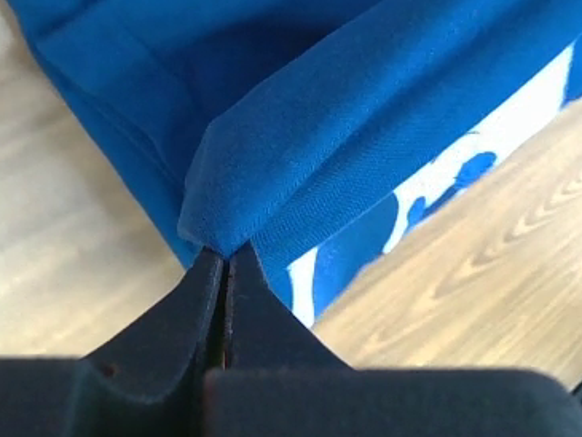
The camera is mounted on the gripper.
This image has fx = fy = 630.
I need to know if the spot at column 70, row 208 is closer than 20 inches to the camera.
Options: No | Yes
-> Yes
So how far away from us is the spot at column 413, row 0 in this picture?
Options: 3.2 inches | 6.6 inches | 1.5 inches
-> 6.6 inches
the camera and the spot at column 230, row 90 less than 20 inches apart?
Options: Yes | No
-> Yes
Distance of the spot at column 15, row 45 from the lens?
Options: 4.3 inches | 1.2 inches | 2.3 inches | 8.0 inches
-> 8.0 inches
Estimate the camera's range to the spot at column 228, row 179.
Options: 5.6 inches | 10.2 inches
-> 5.6 inches
